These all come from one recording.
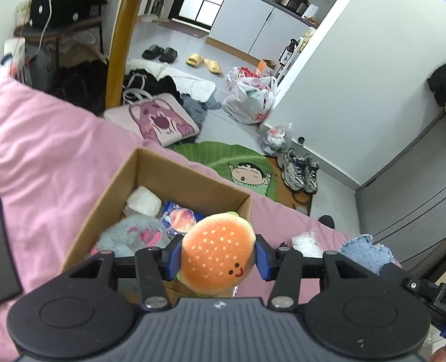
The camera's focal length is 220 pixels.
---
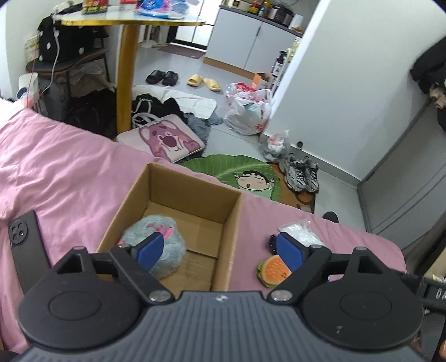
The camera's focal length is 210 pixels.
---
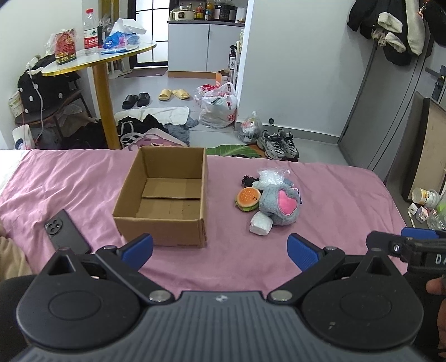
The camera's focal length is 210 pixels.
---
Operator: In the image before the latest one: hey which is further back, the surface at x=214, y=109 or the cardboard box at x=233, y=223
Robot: My answer is the surface at x=214, y=109.
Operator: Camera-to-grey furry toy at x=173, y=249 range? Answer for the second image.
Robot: 251 millimeters from the camera.
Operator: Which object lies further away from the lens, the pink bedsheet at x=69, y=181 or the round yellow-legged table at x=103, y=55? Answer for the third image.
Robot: That's the round yellow-legged table.
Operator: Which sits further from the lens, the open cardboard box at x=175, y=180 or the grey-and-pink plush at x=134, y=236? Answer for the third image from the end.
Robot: My answer is the open cardboard box.
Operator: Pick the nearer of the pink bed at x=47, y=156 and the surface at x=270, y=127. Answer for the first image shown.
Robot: The pink bed at x=47, y=156, it seems.
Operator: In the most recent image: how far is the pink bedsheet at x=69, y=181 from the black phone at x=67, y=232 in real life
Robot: Approximately 166 millimeters.
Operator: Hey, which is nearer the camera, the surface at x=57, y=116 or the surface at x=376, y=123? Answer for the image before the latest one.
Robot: The surface at x=57, y=116 is the nearer one.
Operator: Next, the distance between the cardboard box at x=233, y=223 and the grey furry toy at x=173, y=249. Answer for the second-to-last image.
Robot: approx 90 millimeters
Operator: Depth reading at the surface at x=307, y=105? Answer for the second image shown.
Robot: Somewhere near 1109 millimeters.
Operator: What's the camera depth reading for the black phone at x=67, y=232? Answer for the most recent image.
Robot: Approximately 356 millimeters.
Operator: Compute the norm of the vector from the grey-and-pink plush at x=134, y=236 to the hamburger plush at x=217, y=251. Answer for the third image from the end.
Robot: Approximately 117 millimeters.
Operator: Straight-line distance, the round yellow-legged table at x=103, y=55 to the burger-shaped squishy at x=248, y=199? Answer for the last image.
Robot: About 708 millimeters, straight-line.
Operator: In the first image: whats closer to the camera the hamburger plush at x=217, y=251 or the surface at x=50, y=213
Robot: It looks like the hamburger plush at x=217, y=251 is nearer.
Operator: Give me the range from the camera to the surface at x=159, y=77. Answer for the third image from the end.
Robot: Approximately 1237 millimeters.
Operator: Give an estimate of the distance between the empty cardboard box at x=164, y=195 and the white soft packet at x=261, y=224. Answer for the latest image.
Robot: Best guess: 219 millimeters.
